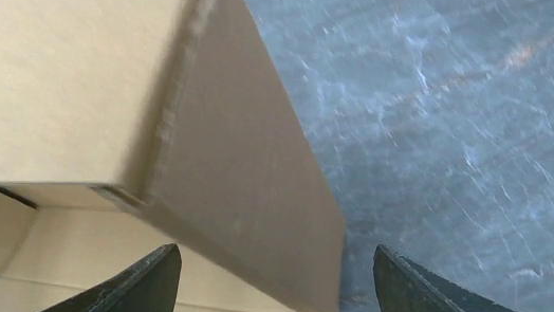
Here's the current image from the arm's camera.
- distance camera the box @ column 115, row 89
No need to be exact. Answer in a sentence.
- In camera coordinates, the box @ column 115, row 89 has a depth of 80 millimeters.
- How far to the side of the end effector does the box @ column 115, row 89 lie? No need to be exact. Answer in a sentence.
- Centering the tool tip on the box @ column 115, row 89 calls for a sideways translation of 31 millimeters to the left.
